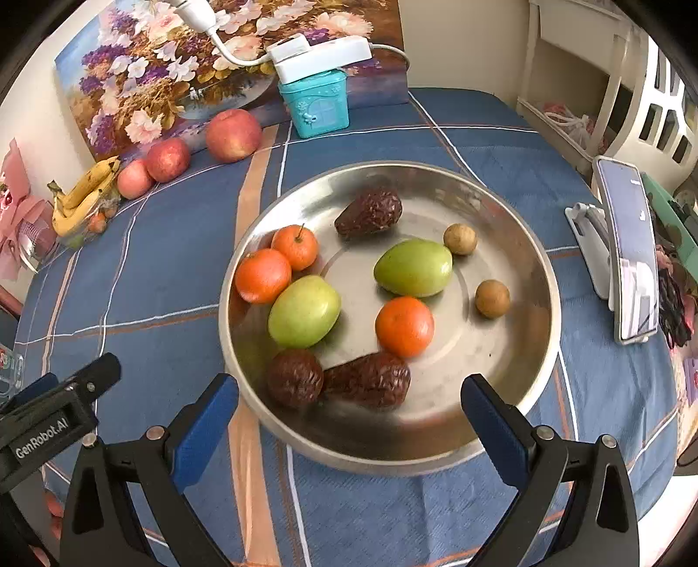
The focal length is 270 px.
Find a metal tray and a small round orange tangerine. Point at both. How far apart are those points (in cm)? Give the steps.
Metal tray: pixel (427, 434), depth ≈ 13.5 cm
Small round orange tangerine: pixel (294, 240), depth ≈ 18.7 cm
Difference in the image plane ≈ 14.6 cm
Depth difference = 18.7 − 13.5 = 5.2 cm
Total distance = √(difference in the image plane² + depth difference²) = √(14.6² + 5.2²) = 15.5 cm
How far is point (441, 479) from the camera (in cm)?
12.8
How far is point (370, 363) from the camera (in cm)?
14.2
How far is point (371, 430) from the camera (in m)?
0.144
